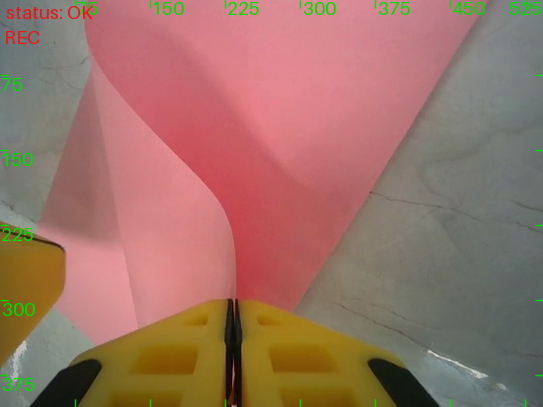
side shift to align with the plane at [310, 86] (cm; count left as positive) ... -2.0
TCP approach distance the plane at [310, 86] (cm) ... 3.2
